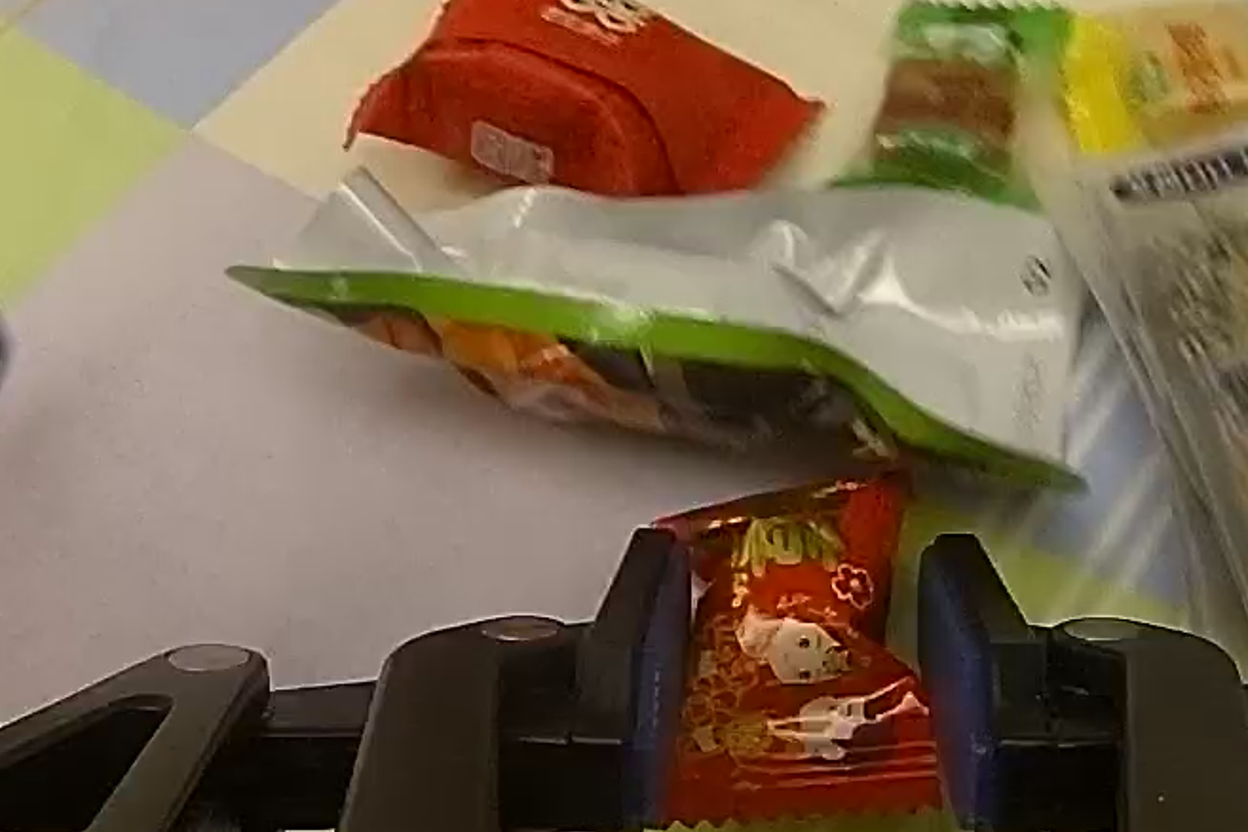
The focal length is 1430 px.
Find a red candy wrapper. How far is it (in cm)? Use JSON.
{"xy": [538, 75], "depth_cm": 20.5}
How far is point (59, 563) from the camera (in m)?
0.187
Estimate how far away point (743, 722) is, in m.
0.136
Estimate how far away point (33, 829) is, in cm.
7.1
